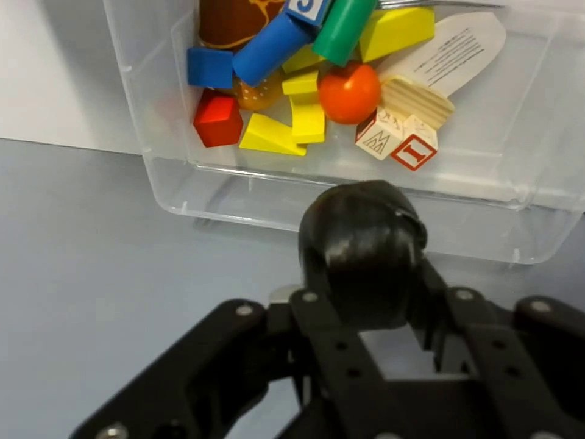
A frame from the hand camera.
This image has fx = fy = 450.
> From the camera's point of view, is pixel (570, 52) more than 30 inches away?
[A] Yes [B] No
[B]
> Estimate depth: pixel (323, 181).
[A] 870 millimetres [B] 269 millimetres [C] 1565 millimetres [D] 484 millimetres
[D]
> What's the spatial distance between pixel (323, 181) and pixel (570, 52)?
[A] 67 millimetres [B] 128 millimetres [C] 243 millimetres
[C]
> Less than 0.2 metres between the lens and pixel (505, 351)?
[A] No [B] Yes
[B]
